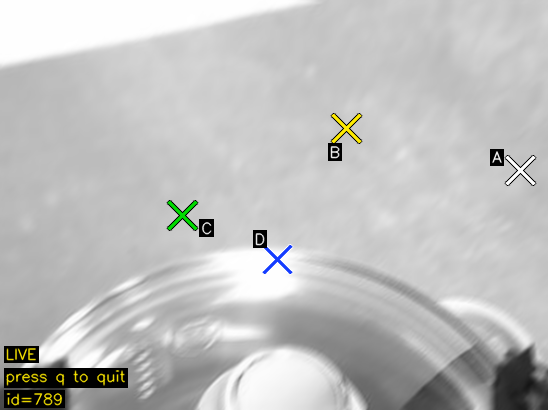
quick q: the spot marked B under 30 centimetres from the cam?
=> No.
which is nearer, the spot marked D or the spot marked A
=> The spot marked D.
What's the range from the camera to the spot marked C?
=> 57.2 centimetres.
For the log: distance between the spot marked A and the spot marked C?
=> 30.9 centimetres.
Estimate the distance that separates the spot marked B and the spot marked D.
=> 32.9 centimetres.
